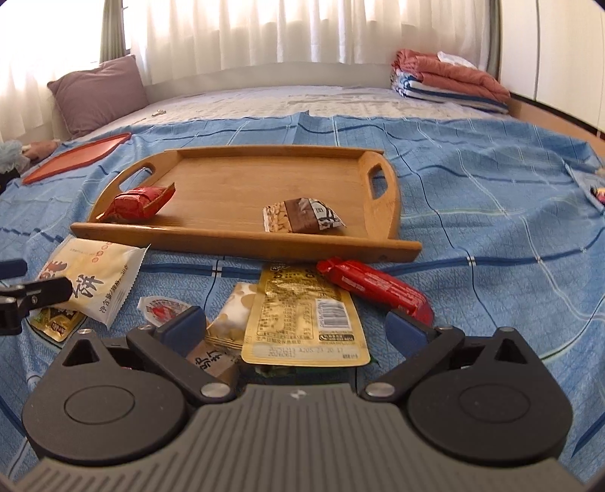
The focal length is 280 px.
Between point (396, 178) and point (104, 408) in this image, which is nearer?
point (104, 408)

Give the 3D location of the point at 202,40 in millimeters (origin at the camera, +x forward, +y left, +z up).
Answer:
(1263, 558, 1164)

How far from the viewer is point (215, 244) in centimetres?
23.2

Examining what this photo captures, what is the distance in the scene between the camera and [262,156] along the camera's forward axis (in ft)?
1.395

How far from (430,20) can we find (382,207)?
1620 millimetres

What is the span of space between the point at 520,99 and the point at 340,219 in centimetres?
133.8

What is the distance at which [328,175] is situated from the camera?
0.363m

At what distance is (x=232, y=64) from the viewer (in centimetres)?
135.8

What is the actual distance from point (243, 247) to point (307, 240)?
54 millimetres

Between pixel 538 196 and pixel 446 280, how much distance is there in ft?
1.041

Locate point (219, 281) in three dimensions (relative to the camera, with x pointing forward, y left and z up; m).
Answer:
(0.218, 0.064, -0.032)

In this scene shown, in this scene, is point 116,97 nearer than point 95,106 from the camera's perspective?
No

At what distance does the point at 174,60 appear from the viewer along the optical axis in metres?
1.330

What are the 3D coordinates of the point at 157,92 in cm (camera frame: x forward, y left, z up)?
(145.2, 90.4, 94.6)

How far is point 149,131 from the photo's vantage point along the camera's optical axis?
2.238 feet

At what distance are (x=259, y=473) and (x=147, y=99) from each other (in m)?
1.970

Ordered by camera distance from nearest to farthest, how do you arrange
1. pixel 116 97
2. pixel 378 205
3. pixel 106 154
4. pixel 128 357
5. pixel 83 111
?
pixel 128 357
pixel 378 205
pixel 106 154
pixel 83 111
pixel 116 97

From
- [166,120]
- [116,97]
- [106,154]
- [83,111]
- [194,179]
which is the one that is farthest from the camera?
[116,97]

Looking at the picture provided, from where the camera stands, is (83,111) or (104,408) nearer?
(104,408)

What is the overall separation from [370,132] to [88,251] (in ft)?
1.634

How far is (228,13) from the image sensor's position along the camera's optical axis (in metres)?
1.165

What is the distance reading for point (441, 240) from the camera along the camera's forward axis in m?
0.255

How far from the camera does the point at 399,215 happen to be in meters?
0.241
